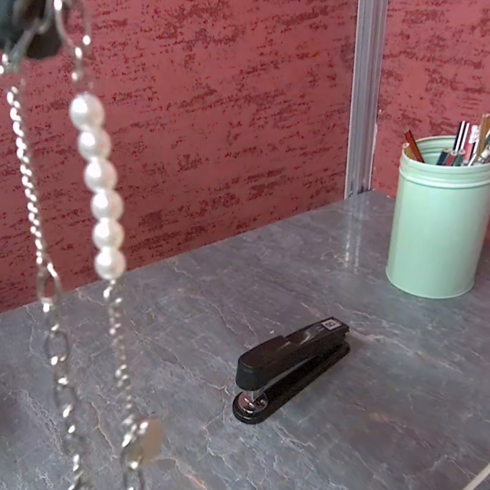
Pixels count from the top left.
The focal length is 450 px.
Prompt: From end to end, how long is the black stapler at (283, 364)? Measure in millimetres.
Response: 139 millimeters

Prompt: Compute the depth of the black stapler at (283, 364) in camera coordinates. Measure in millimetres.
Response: 432 millimeters

